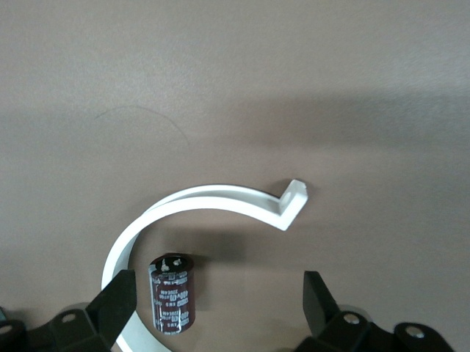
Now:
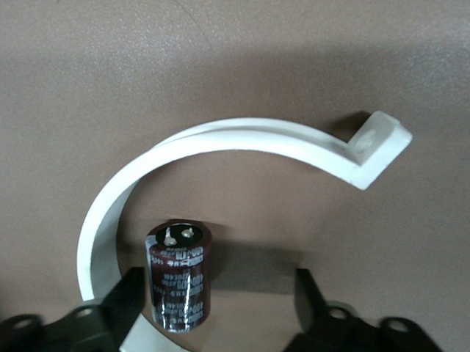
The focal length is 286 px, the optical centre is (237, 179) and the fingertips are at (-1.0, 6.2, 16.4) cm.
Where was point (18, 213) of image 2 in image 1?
[58, 252]
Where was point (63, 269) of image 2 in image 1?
[88, 293]
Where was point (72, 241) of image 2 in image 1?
[96, 272]
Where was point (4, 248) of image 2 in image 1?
[45, 278]
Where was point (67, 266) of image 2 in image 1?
[91, 291]
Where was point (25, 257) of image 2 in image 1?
[60, 285]
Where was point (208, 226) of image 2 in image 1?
[192, 257]
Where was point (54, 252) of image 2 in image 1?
[82, 280]
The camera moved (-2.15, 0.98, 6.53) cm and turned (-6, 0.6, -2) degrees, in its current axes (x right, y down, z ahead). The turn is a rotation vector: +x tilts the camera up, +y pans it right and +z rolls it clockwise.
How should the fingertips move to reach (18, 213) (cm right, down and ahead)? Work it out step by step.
Same point in image 1: (58, 252)
Lens distortion: small
With the camera's turn undone = (58, 252) rotated by (6, -0.6, 2) degrees = (56, 215)
Shift in x = 56 - 18 = 38 px
Pixels from centre = 56 - 237 = -181 px
Depth = (focal length * move right - pixels from centre * move ahead) / shift = (286 * (-2.15) - (-181) * 6.53) / 38 = (-614.9 - (-1181.93)) / 38 = 567.03 / 38 = 14.9 cm
Right of the camera: about -11.6 cm
Down from the camera: about 1.8 cm
Offset = (right, down, depth) - fingertips = (-11.6, 1.8, 14.9) - (-1.0, 6.2, 16.4) = (-10.6, -4.4, -1.5) cm
Between the fingers? no
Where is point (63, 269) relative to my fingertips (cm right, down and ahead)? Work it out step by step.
Same point in image 1: (88, 293)
Lens distortion: small
With the camera's turn undone = (88, 293) rotated by (6, -0.6, 2) degrees = (86, 255)
Shift in x = 86 - 63 = 23 px
Pixels from centre = 86 - 237 = -151 px
Depth = (focal length * move right - pixels from centre * move ahead) / shift = (286 * (-2.15) - (-151) * 6.53) / 23 = (-614.9 - (-986.03)) / 23 = 371.13 / 23 = 16.1 cm
Right of the camera: about -9.9 cm
Down from the camera: about 5.2 cm
Offset = (right, down, depth) - fingertips = (-9.9, 5.2, 16.1) - (-1.0, 6.2, 16.4) = (-8.9, -1.0, -0.3) cm
Between the fingers? no
